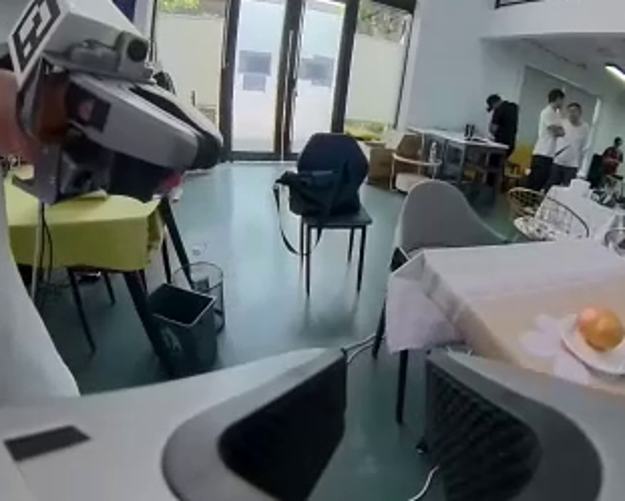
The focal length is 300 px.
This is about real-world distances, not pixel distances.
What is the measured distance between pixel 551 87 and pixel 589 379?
655.0 cm

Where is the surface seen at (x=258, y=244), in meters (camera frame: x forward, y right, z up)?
(2.305, -0.403, 0.042)

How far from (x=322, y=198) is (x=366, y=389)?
0.97 metres

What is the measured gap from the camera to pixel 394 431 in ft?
3.54

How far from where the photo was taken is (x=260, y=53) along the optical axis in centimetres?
354.0

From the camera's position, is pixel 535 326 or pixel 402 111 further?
pixel 402 111

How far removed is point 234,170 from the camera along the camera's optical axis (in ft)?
12.71

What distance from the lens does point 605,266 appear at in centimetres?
60.6

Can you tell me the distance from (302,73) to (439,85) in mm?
2077

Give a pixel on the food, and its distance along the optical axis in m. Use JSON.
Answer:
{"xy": [599, 328], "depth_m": 0.347}

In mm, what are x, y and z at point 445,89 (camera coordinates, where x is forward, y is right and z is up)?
(3928, 1966, 2482)

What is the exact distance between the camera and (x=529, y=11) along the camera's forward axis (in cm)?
265.2

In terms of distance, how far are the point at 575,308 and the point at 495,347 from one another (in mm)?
240

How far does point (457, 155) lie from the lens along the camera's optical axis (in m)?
3.33

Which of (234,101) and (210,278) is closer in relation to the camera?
(210,278)

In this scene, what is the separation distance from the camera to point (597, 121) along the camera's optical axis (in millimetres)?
4579

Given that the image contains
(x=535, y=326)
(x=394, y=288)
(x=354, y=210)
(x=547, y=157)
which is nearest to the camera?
(x=535, y=326)

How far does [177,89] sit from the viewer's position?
139.06 inches
